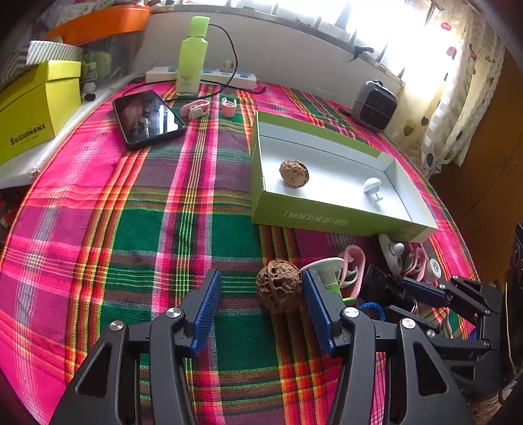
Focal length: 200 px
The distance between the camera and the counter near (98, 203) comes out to 5.1 inches.
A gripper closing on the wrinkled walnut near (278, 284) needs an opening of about 1.1 inches.
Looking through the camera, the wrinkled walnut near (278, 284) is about 4.5 inches away.
